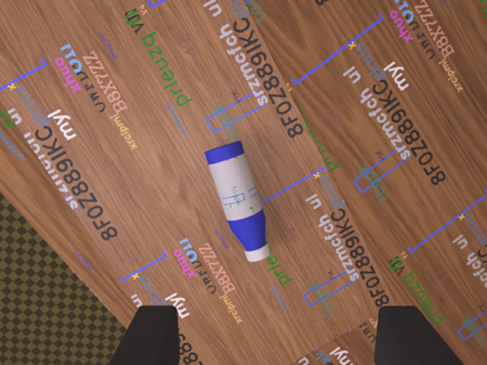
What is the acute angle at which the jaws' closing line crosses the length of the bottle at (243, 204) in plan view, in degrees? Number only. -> 72
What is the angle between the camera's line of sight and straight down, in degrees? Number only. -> 9
